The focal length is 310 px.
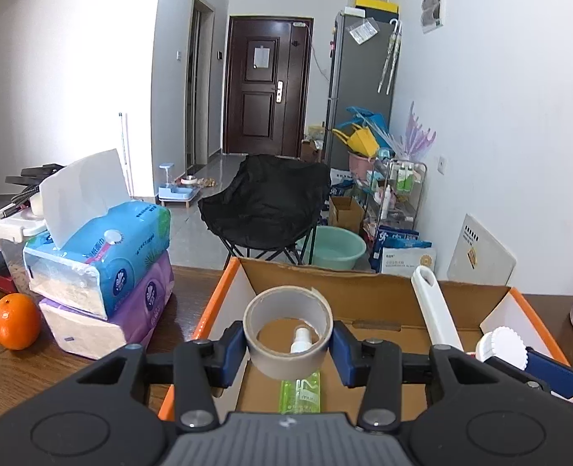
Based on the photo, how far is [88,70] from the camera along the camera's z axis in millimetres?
1996

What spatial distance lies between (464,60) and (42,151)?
3475 mm

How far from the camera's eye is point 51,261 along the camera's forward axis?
0.203 meters

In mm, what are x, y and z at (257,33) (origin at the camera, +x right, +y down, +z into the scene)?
(-413, -2806, 3731)

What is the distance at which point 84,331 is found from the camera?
230mm

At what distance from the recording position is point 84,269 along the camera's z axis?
203 millimetres

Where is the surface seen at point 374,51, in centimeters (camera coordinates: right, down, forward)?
(75.8, -160.4, 232.2)

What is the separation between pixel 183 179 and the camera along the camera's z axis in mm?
2816

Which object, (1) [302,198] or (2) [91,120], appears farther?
(2) [91,120]

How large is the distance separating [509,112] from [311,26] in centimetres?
366.2

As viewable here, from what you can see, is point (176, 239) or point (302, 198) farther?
point (176, 239)

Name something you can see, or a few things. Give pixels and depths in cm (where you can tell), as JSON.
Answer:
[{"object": "open orange-edged cardboard box", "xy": [374, 290], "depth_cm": 31.5}, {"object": "beige tape roll", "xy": [289, 327]}, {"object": "brown wooden counter", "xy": [34, 372], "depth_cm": 21.5}]

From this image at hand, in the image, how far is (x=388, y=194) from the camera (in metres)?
1.785

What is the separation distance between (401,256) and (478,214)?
0.476 m

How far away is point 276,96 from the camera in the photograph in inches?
162.17

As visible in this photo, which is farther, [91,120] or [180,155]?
[180,155]

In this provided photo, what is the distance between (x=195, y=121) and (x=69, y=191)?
3.562m

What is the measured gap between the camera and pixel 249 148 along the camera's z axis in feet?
14.621
